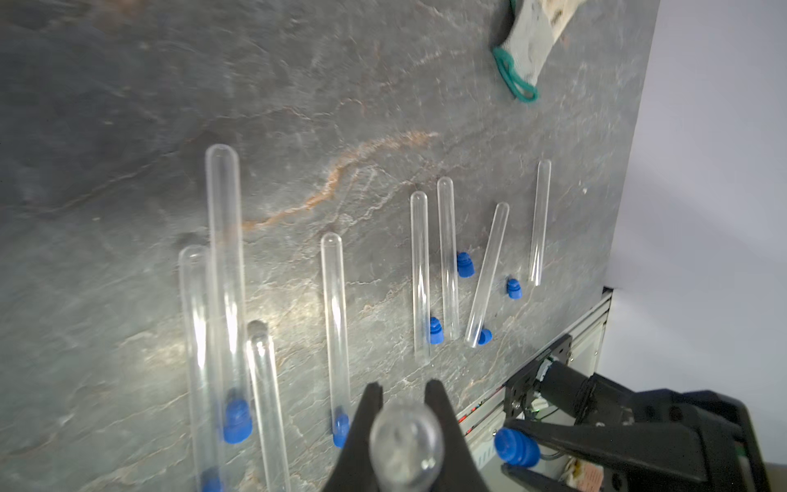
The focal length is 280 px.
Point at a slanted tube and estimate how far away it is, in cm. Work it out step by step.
Pixel: (501, 212)
Opposite edges: (470, 345), (504, 202)
Apparent size = √((504 − 470)² + (345 − 202)²) = 147 px
Real size ≈ 15.1 cm
Depth = focal length × real size / apparent size = 280 × 15.1 / 147 = 28.8 cm
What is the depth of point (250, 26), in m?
0.138
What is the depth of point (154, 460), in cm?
15.2
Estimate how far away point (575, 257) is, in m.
0.455
